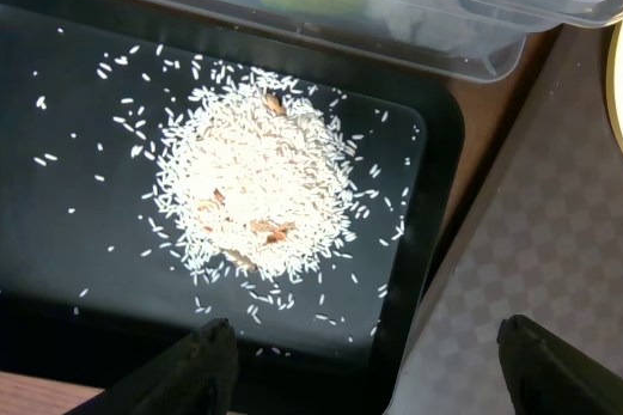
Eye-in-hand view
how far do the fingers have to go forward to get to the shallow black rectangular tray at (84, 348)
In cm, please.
about 8.9 centimeters
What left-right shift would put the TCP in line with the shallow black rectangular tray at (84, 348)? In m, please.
left: 0.160 meters
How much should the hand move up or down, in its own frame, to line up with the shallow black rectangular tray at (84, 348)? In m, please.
down: 0.100 meters
